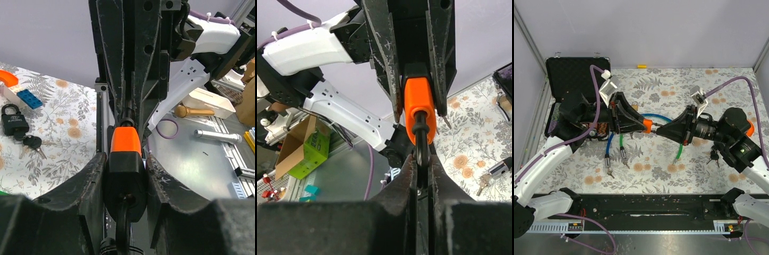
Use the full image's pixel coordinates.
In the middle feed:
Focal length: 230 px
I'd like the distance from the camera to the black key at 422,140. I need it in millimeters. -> Around 125 millimeters
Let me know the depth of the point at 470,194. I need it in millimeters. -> Around 488 millimeters
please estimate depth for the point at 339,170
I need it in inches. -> Around 34.0 inches
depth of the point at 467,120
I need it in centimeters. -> Around 63.8 centimeters
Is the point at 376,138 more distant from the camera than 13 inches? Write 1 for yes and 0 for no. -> 1
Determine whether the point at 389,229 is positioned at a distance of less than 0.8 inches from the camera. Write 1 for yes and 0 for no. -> 0
